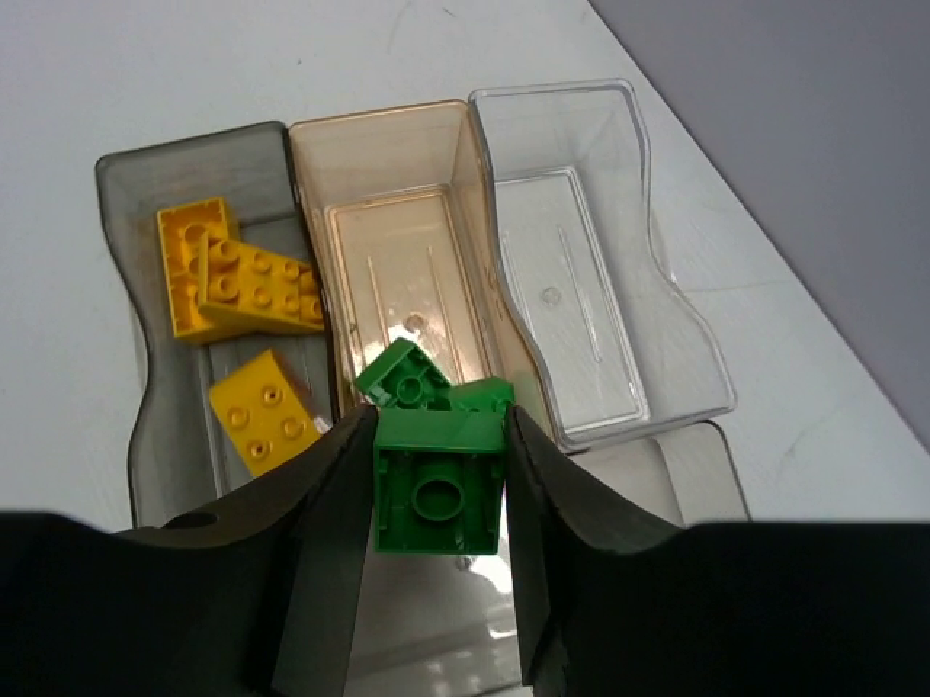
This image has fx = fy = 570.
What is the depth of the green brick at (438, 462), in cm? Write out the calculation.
True span ≈ 3.5 cm
Edges: (438, 411), (438, 553)
Span in the image = 553 - 411 = 142 px
Depth = focal length · true span / span in the image = 570 · 3.5 / 142 = 14.0 cm
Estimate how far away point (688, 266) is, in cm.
31.6
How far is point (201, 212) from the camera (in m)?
0.270
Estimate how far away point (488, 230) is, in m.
0.252
